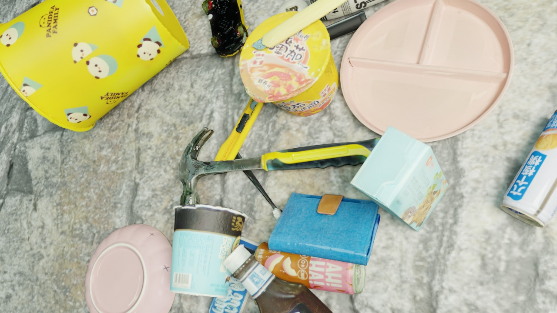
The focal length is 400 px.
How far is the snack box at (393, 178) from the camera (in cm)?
46.8
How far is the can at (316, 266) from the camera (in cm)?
54.8
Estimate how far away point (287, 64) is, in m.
0.55
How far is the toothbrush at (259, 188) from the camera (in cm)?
64.0
